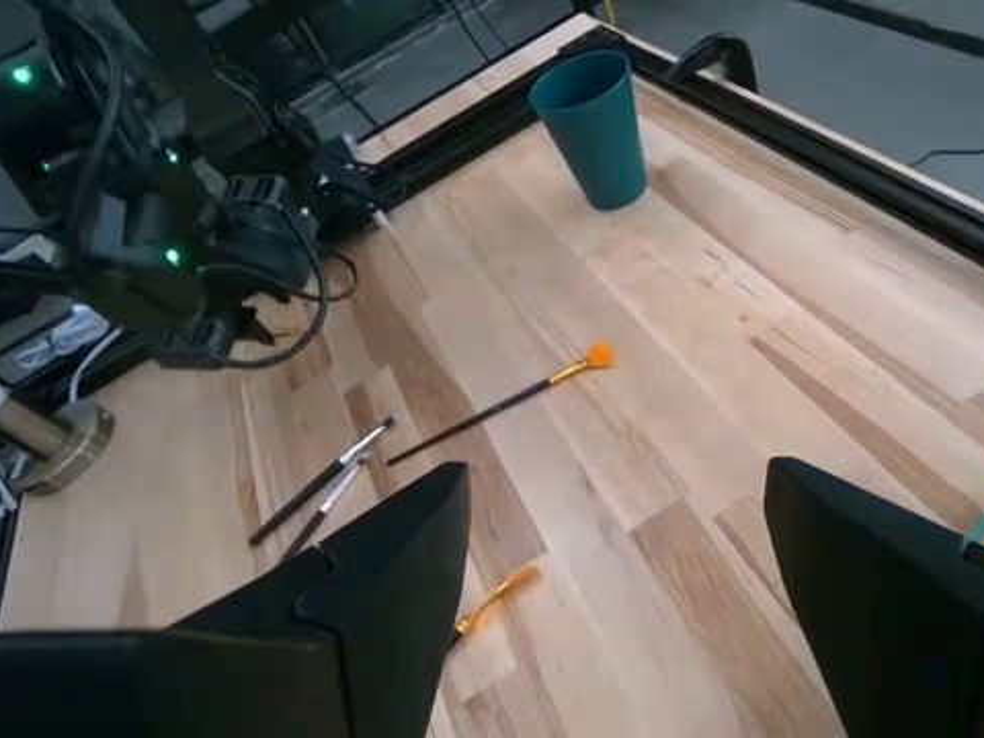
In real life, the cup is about 12 cm long.
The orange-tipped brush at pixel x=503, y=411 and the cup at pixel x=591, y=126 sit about 23 cm from each other.
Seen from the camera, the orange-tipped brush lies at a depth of 47 cm.
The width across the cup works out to 7 cm.
